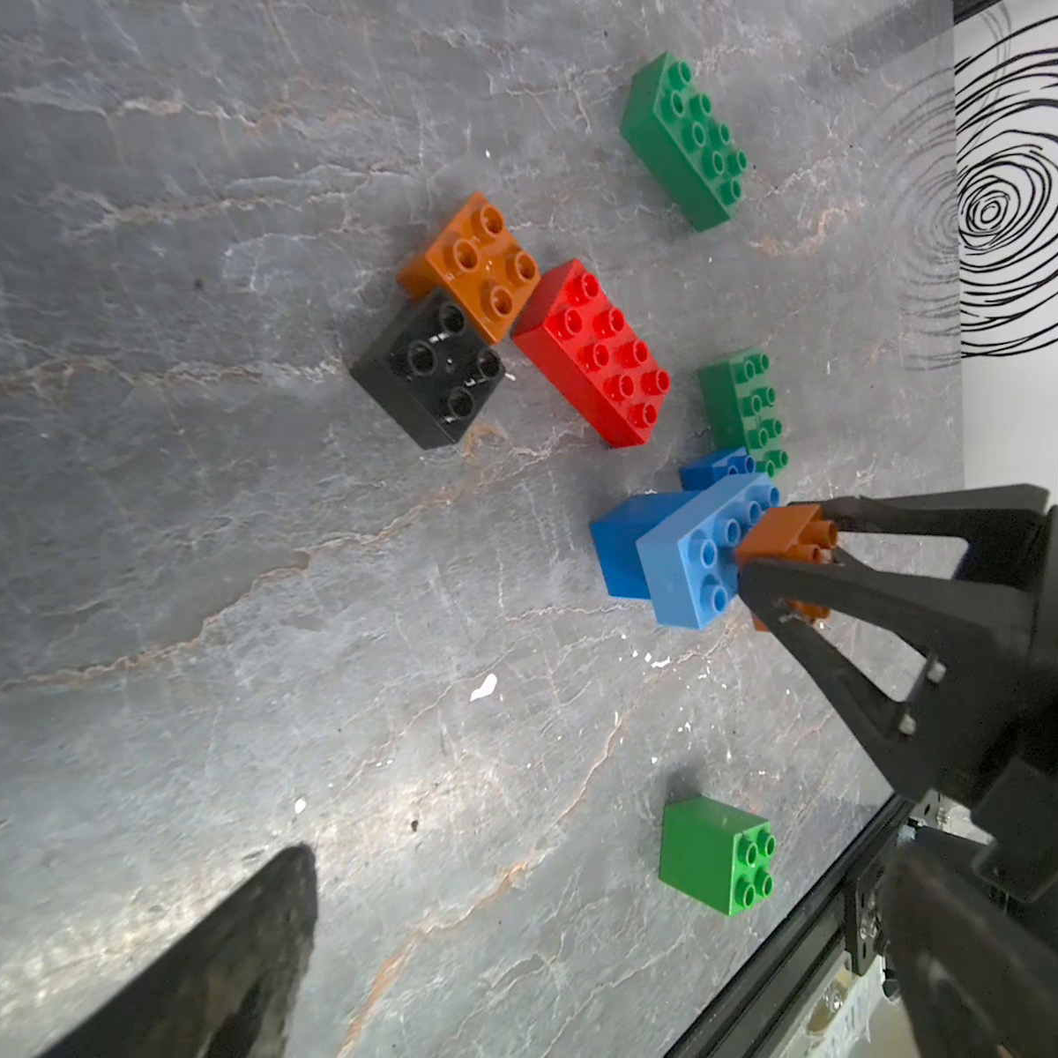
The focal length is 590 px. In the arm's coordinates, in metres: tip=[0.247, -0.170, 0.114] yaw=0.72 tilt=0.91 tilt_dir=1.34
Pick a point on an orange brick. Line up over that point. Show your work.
Orange brick: pixel (474, 258)
Where the gripper would land: (326, 727)
Gap right in the picture ≈ 0.035 m
Gap up in the picture ≈ 0.130 m
Picture right, in the arm's axes = (cos(yaw), sin(yaw)) = (cos(0.72), sin(0.72)) = (0.752, 0.659)
Picture up, in the arm's axes = (-sin(yaw), cos(yaw)) = (-0.659, 0.752)
Move = gap right · picture right + gap up · picture up = 0.035 · (0.752, 0.659) + 0.130 · (-0.659, 0.752) = (-0.059, 0.121) m
New position = tip + move = (0.247, -0.170) + (-0.059, 0.121) = (0.188, -0.049) m
Length of the move = √((-0.059)² + 0.121²) = 0.135 m
Lined up before the move (within 0.02 m)? 0.135 ≥ 0.02, so no
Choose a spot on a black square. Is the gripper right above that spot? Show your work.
Black square: pixel (428, 368)
Where the gripper would land: (326, 727)
Gap right in the picture ≈ 0.020 m
Gap up in the picture ≈ 0.096 m
Picture right, in the arm's axes = (cos(yaw), sin(yaw)) = (cos(0.72), sin(0.72)) = (0.752, 0.659)
Picture up, in the arm's axes = (-sin(yaw), cos(yaw)) = (-0.659, 0.752)
Move = gap right · picture right + gap up · picture up = 0.020 · (0.752, 0.659) + 0.096 · (-0.659, 0.752) = (-0.048, 0.085) m
New position = tip + move = (0.247, -0.170) + (-0.048, 0.085) = (0.199, -0.085) m
Length of the move = √((-0.048)² + 0.085²) = 0.098 m
Lined up (within 0.02 m)? 0.098 ≥ 0.02, so no
